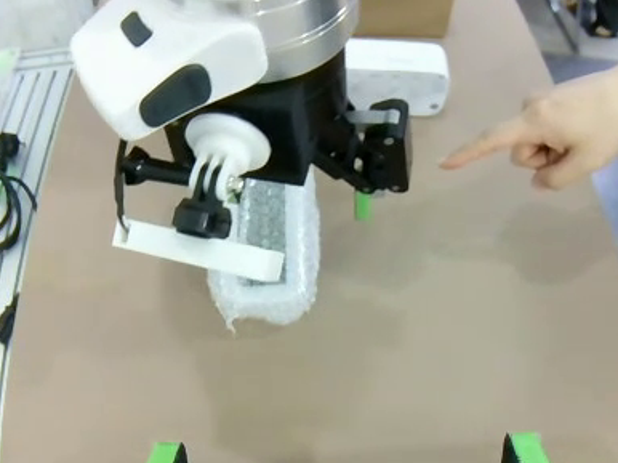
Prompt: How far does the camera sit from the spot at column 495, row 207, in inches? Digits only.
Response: 22.6

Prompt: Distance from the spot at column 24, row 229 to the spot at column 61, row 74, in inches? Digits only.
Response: 11.7

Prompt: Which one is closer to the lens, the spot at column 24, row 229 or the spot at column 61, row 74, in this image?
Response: spot at column 24, row 229

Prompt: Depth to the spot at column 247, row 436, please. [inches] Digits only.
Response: 17.5

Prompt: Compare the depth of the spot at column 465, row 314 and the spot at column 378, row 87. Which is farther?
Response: spot at column 378, row 87

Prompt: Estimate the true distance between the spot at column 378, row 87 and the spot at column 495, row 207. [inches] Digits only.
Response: 6.9

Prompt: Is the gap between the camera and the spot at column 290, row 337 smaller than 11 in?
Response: No.

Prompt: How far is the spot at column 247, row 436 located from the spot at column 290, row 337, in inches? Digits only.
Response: 3.7

